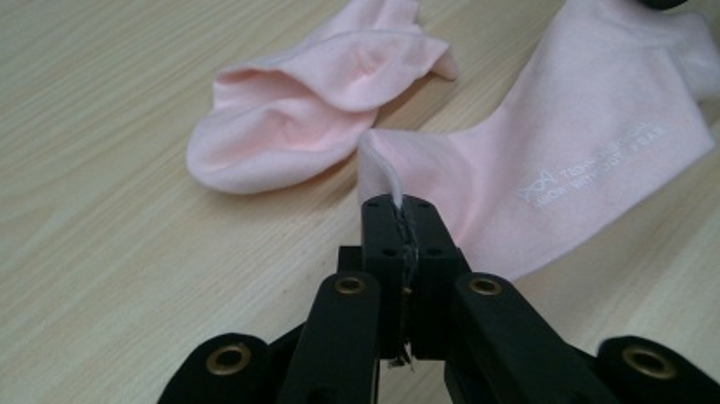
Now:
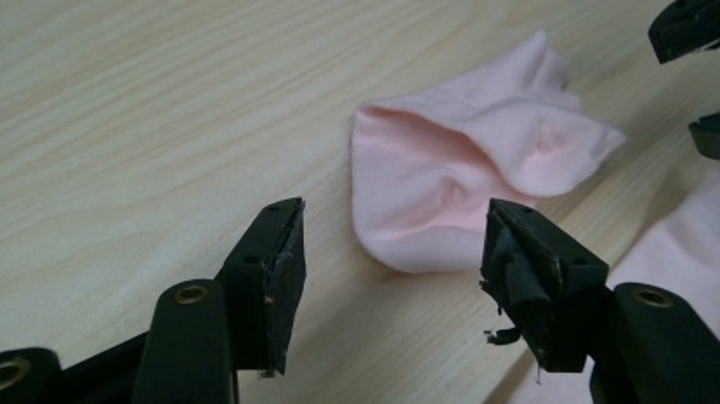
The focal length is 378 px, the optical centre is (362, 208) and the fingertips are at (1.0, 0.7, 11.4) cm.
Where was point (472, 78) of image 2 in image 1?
[315, 33]
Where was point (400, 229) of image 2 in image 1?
[227, 159]
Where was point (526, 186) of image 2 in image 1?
[348, 104]
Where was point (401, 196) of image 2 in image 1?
[229, 133]
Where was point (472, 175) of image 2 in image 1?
[298, 106]
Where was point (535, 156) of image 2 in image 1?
[361, 79]
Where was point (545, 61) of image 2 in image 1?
[387, 3]
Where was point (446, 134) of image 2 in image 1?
[276, 78]
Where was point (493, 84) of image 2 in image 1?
[329, 31]
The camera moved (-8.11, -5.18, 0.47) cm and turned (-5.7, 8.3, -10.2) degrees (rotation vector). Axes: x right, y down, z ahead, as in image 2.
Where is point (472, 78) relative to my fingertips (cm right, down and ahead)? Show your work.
Same point in image 1: (315, 33)
Lens distortion: small
Without the rotation = (315, 33) rotated by (5.7, -8.3, 10.2) degrees = (292, -31)
Parallax in x = 292 − 472 = -180 px
Pixels from centre = 292 − 362 = -70 px
Depth = (focal length × move right − pixels from centre × move ahead) / parallax = (378 × (-8.11) − (-70) × 0.47) / (-180) = (-3065.58 − (-32.9)) / (-180) = -3032.68 / (-180) = 16.8 cm
Right of the camera = (x − centre x) × depth / focal length = (472 − 362) × 16.8 / 378 = 4.9 cm
Down from the camera = (y − centre y) × depth / focal length = (78 − 208) × 16.8 / 378 = -5.8 cm
Offset = (right, down, depth) − fingertips = (4.9, -5.8, 16.8) − (1.0, 0.7, 11.4) = (3.9, -6.5, 5.4) cm
Is that point where the fingertips would close? no
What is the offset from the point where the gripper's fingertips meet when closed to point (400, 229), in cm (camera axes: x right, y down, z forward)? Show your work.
Same point in image 1: (227, 159)
Lens distortion: small
Without the rotation = (227, 159) rotated by (5.7, -8.3, 10.2) degrees = (173, 85)
Parallax in x = 173 − 400 = -227 px
Pixels from centre = 173 − 362 = -189 px
Depth = (focal length × move right − pixels from centre × move ahead) / parallax = (378 × (-8.11) − (-189) × 0.47) / (-227) = (-3065.58 − (-88.83)) / (-227) = -2976.75 / (-227) = 13.1 cm
Right of the camera = (x − centre x) × depth / focal length = (400 − 362) × 13.1 / 378 = 1.3 cm
Down from the camera = (y − centre y) × depth / focal length = (229 − 208) × 13.1 / 378 = 0.7 cm
Offset = (right, down, depth) − fingertips = (1.3, 0.7, 13.1) − (1.0, 0.7, 11.4) = (0.3, 0.0, 1.7) cm
Is that point where the fingertips would close? no
